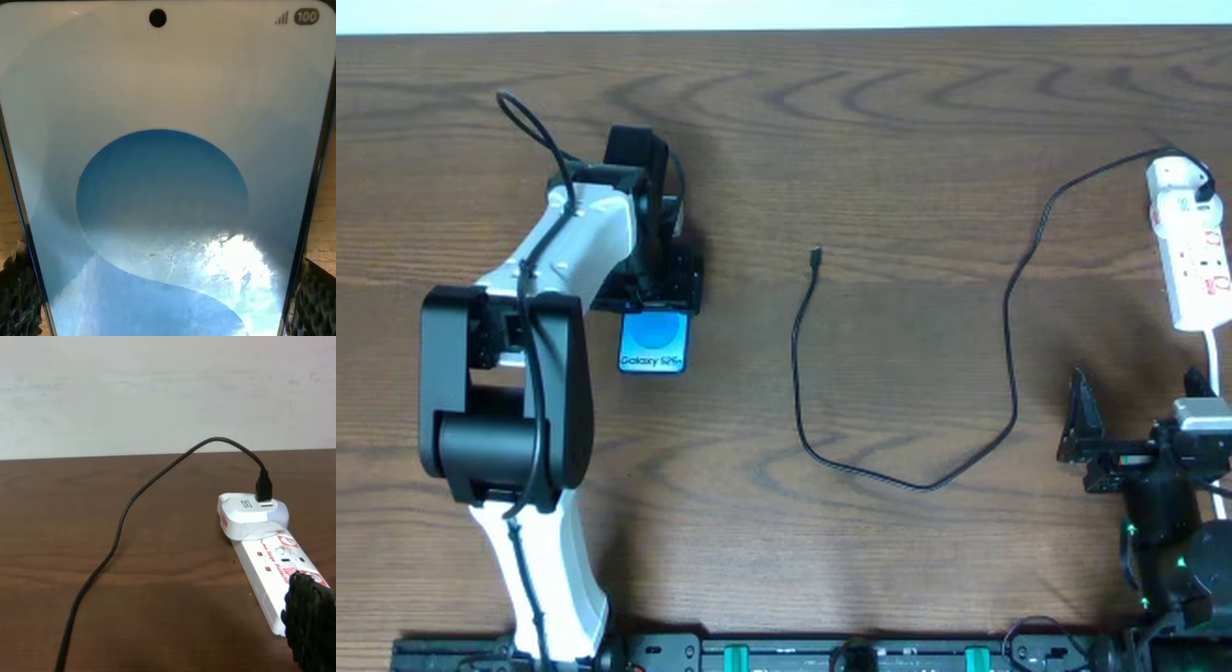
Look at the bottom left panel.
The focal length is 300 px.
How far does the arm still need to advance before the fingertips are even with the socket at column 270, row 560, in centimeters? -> About 18.1cm.
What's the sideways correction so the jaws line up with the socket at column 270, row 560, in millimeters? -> From here, 143mm right.
